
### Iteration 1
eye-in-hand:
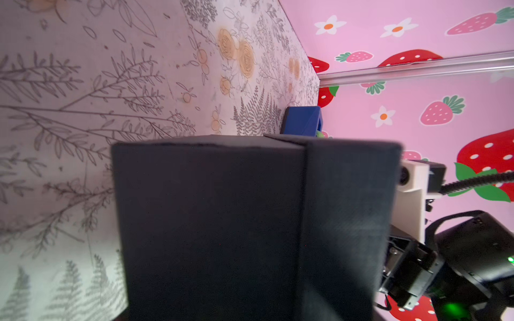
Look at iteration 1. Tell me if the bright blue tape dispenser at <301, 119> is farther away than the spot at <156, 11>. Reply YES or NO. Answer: YES

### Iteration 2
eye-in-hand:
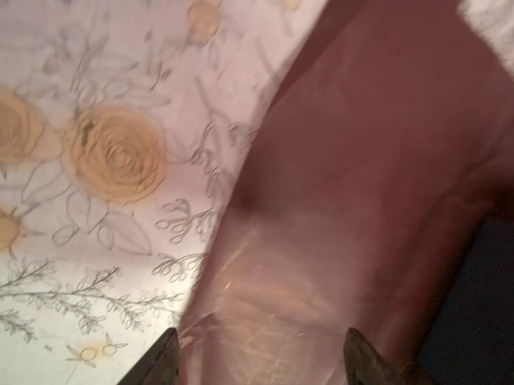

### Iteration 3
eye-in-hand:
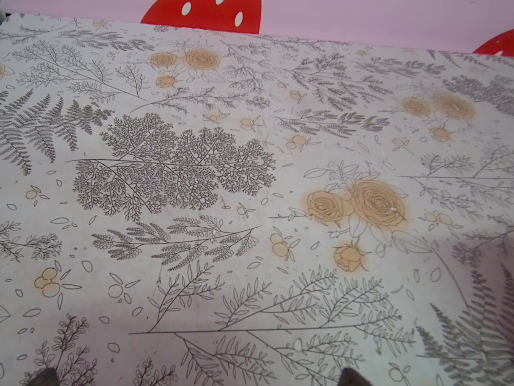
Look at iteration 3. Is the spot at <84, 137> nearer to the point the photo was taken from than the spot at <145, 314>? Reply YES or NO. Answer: NO
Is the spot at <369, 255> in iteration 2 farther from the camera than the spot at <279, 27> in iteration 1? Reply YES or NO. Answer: NO
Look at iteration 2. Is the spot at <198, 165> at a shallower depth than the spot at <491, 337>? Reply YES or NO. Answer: YES
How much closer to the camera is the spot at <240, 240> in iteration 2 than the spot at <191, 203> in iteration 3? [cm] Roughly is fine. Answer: 7
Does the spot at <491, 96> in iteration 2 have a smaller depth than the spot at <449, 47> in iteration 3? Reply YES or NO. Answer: YES
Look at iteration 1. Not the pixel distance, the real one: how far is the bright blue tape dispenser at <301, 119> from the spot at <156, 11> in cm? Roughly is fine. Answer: 27
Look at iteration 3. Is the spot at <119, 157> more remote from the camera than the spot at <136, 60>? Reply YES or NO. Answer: NO
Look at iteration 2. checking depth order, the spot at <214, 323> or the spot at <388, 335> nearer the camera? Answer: spot at <214, 323>
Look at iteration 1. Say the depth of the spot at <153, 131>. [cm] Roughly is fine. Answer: 14
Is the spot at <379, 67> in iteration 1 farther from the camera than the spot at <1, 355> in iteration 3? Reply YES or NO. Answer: YES
